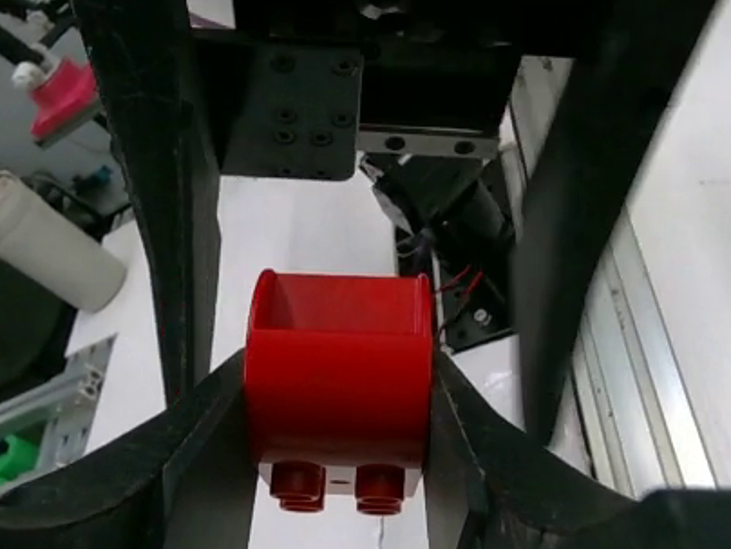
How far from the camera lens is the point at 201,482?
0.301ft

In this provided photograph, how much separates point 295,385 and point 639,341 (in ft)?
1.288

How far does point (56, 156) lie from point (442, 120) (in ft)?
9.762

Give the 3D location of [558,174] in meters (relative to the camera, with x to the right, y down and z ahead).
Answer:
(0.040, -0.021, 0.147)

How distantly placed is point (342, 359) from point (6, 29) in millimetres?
1474

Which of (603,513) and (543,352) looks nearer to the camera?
(603,513)

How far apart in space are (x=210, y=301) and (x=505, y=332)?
37.5cm

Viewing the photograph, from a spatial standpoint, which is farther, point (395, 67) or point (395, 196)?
point (395, 196)

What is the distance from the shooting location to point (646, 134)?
0.466 feet

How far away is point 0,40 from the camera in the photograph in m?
1.333

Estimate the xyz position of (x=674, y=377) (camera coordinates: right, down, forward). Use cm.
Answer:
(19.1, 6.4, 43.8)

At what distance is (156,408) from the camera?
0.711 meters

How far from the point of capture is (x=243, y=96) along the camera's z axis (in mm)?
177

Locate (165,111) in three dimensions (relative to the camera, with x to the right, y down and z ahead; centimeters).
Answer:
(-4.0, -3.3, 14.2)

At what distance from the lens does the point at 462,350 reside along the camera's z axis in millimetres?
532

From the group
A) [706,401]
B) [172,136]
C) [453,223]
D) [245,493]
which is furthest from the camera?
[453,223]

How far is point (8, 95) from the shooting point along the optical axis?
2613 millimetres

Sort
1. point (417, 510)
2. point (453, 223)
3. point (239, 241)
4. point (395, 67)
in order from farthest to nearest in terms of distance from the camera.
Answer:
point (239, 241) → point (453, 223) → point (417, 510) → point (395, 67)

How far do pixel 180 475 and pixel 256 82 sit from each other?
0.115 meters

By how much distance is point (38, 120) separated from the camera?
1.416 m

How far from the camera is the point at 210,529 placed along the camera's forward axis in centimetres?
9.7

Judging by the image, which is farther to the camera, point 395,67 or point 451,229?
point 451,229
